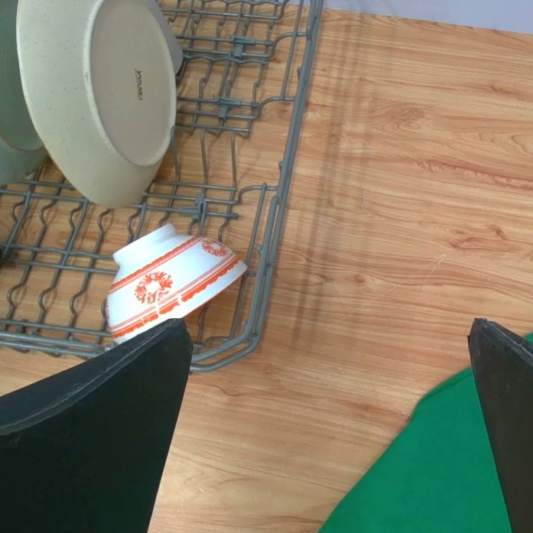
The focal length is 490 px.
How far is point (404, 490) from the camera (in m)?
0.365
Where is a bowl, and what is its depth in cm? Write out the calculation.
Location: (171, 281)
Opposite edges: (105, 307), (224, 244)
Apparent size = √((224 - 105)² + (307 - 244)²) = 135 px
Physical size ≈ 9.3 cm
Depth = focal length × physical size / apparent size = 490 × 9.3 / 135 = 33.8 cm
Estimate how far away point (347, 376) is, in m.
0.417
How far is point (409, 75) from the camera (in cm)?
54.1
